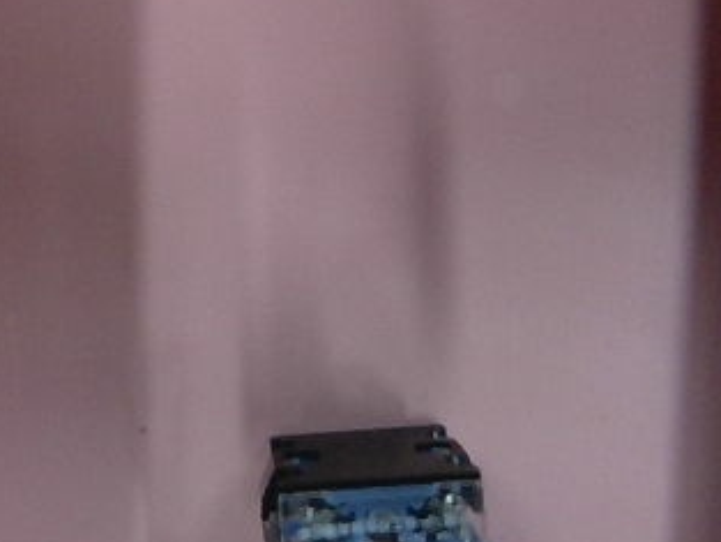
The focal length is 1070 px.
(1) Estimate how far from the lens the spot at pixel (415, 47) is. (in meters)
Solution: approximately 0.181 meters
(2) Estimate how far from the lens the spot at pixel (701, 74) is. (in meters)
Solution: approximately 0.189 meters
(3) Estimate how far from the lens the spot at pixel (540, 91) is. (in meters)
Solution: approximately 0.185 meters
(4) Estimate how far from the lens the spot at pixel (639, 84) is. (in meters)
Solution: approximately 0.188 meters
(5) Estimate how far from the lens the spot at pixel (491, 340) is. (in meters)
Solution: approximately 0.191 meters
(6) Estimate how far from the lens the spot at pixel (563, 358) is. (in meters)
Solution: approximately 0.194 meters
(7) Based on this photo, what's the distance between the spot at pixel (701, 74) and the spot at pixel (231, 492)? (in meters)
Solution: approximately 0.109 meters
